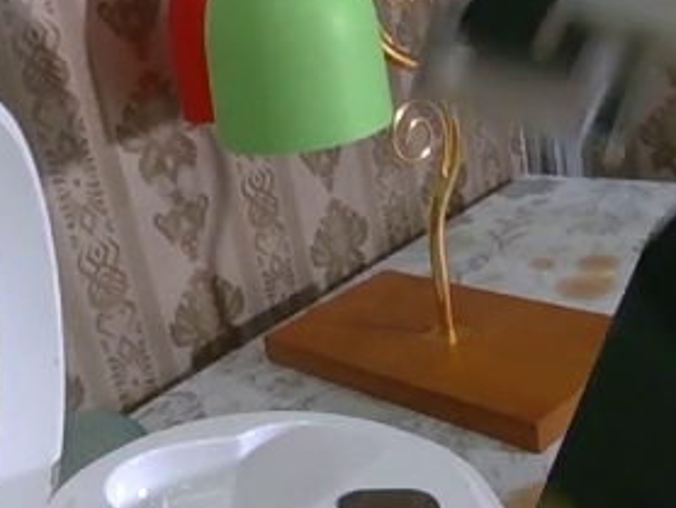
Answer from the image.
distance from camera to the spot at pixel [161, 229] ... 614 mm.
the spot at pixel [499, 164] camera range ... 899 mm.
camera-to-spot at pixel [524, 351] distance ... 544 mm.
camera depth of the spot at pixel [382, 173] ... 776 mm.
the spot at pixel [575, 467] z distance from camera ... 154 mm.
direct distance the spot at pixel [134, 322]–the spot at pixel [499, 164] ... 426 mm.
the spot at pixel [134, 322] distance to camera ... 605 mm.
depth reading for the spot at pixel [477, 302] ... 614 mm.
